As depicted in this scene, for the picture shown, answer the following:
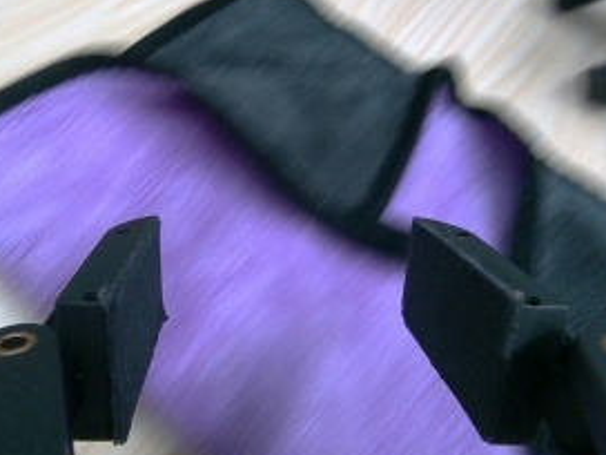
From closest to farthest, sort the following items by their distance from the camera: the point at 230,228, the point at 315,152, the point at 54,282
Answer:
the point at 54,282 < the point at 230,228 < the point at 315,152

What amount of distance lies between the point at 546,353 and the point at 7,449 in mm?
72

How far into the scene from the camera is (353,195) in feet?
0.62

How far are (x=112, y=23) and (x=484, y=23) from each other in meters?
0.22

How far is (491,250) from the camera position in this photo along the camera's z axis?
3.64 inches

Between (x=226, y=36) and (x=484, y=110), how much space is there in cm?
12.7

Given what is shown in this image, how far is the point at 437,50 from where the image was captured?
0.895ft

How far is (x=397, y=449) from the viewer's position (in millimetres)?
139

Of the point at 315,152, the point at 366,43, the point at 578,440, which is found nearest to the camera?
the point at 578,440

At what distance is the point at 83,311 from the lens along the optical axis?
65mm

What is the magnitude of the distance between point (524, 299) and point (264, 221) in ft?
0.34

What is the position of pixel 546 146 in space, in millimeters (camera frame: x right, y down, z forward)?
(118, -40, 252)

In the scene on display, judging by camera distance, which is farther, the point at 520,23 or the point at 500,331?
the point at 520,23

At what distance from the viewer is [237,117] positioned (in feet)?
0.64

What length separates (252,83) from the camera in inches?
8.29

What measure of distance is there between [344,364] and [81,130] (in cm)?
11.9

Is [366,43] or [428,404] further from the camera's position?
[366,43]

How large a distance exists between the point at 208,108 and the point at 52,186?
69 millimetres

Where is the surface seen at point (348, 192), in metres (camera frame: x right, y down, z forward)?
(0.017, -0.013, 0.190)

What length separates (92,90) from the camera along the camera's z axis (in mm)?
174

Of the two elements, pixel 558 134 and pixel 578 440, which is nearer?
pixel 578 440

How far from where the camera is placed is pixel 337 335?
15.3 centimetres

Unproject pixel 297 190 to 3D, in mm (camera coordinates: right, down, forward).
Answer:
(-3, -14, 180)
